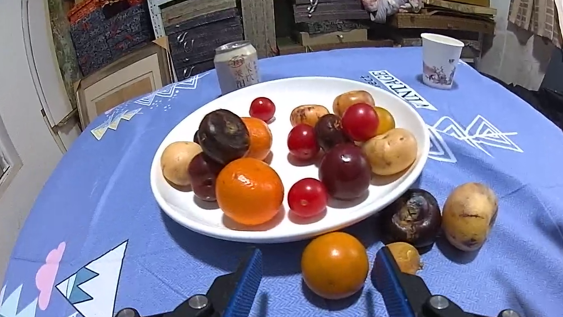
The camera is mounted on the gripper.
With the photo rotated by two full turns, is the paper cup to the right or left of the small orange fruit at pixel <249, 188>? right
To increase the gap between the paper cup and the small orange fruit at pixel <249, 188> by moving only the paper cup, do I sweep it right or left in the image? right
